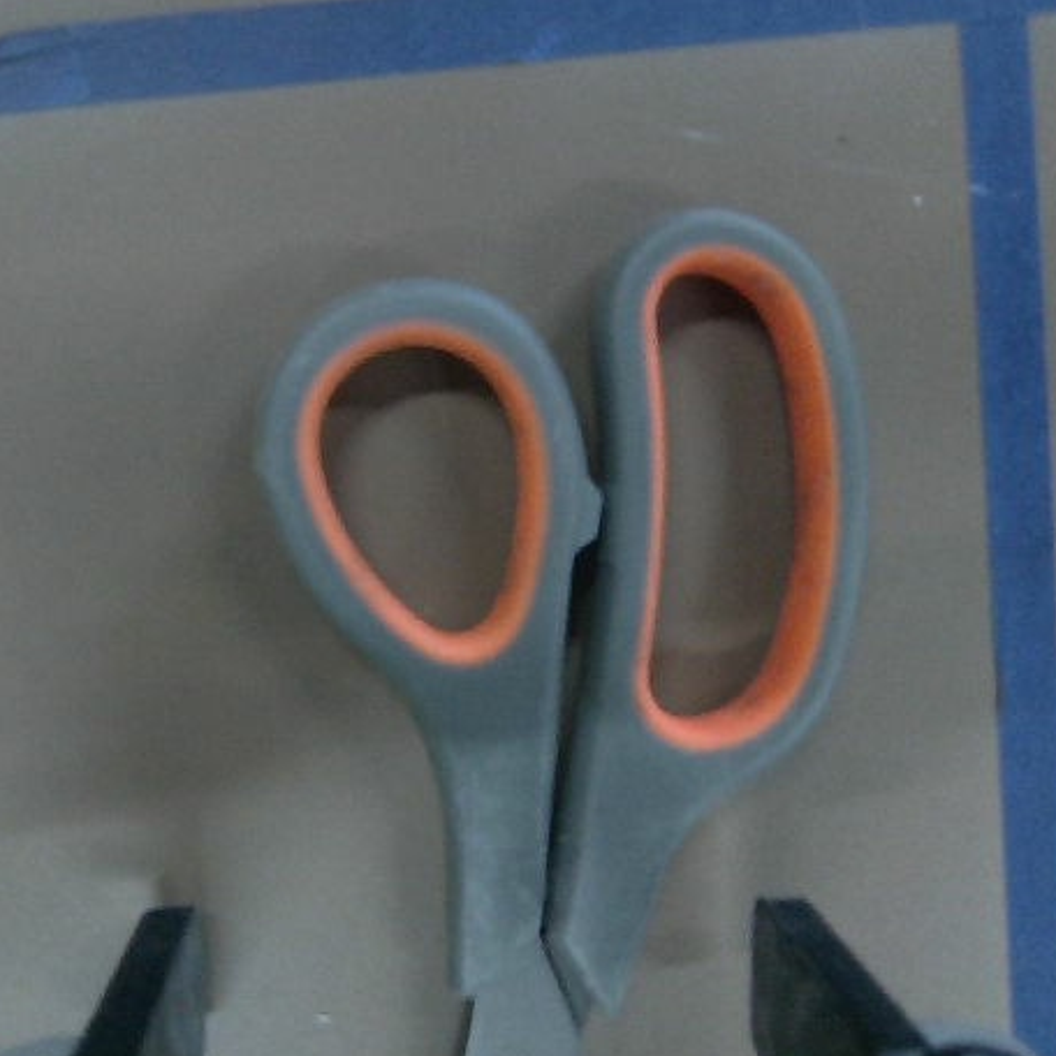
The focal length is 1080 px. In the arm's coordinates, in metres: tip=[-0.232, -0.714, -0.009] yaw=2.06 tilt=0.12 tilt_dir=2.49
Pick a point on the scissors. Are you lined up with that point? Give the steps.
Scissors: at (568, 825)
Going straight down, the gripper lands at: (471, 939)
Gap right in the image ≈ 0.010 m
Gap up in the image ≈ 0.023 m
Image right, in the arm's axes = (cos(yaw), sin(yaw)) = (cos(2.06), sin(2.06)) = (-0.470, 0.883)
Image up, in the arm's axes = (-sin(yaw), cos(yaw)) = (-0.883, -0.470)
Move = gap right · image right + gap up · image up = 0.010 · (-0.470, 0.883) + 0.023 · (-0.883, -0.470) = (-0.025, -0.002) m
Goal = tip + move = (-0.232, -0.714) + (-0.025, -0.002) = (-0.257, -0.716) m
Length of the move = √((-0.025)² + (-0.002)²) = 0.025 m
Lined up (within 0.02 m)? 0.025 ≥ 0.02, so no
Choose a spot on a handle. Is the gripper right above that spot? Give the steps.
Handle: at (647, 770)
Going straight down, the gripper lands at: (471, 939)
Gap right in the image ≈ 0.020 m
Gap up in the image ≈ 0.030 m
Image right, in the arm's axes = (cos(yaw), sin(yaw)) = (cos(2.06), sin(2.06)) = (-0.470, 0.883)
Image up, in the arm's axes = (-sin(yaw), cos(yaw)) = (-0.883, -0.470)
Move = gap right · image right + gap up · image up = 0.020 · (-0.470, 0.883) + 0.030 · (-0.883, -0.470) = (-0.036, 0.004) m
Goal = tip + move = (-0.232, -0.714) + (-0.036, 0.004) = (-0.268, -0.710) m
Length of the move = √((-0.036)² + 0.004²) = 0.036 m
Lined up (within 0.02 m)? 0.036 ≥ 0.02, so no
